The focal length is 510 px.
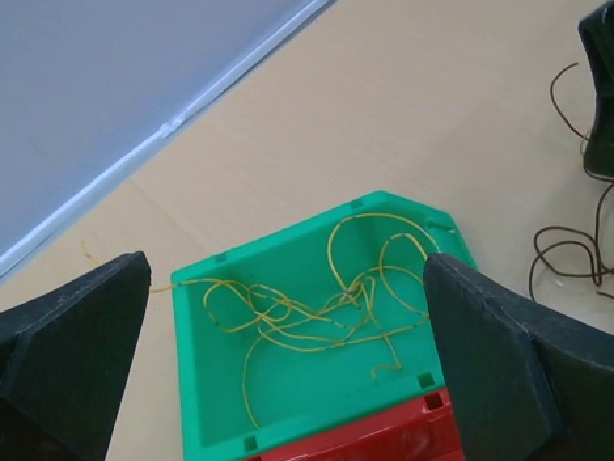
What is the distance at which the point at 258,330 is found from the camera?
0.346 metres

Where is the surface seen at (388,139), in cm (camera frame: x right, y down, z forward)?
(6.9, -7.7, 43.1)

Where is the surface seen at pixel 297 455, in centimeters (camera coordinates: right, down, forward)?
(-0.4, 10.3, 23.9)

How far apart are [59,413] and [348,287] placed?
26.1cm

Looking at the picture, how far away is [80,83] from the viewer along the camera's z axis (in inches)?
18.19

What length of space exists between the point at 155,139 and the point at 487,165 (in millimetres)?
335

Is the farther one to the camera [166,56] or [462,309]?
[166,56]

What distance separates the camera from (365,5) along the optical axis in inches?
21.49

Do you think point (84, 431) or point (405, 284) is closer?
point (84, 431)

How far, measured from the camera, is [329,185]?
0.423 meters

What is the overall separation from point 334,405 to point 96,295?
0.525 feet

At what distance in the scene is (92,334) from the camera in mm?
112

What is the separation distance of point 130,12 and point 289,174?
0.212 metres

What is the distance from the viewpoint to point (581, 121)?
15.14 inches

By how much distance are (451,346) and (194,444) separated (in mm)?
172

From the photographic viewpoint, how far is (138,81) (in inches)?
19.63

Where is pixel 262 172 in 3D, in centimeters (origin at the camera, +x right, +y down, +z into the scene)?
(-3.9, -5.2, 45.4)

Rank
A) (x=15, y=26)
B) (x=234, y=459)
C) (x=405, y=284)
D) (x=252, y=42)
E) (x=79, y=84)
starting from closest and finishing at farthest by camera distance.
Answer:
(x=234, y=459), (x=405, y=284), (x=15, y=26), (x=79, y=84), (x=252, y=42)

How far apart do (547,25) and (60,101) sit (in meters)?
0.447

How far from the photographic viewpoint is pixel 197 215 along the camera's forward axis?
449 mm

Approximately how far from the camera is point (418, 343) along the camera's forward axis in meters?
0.326

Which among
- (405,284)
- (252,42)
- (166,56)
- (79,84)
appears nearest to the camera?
(405,284)

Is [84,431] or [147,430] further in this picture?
[147,430]
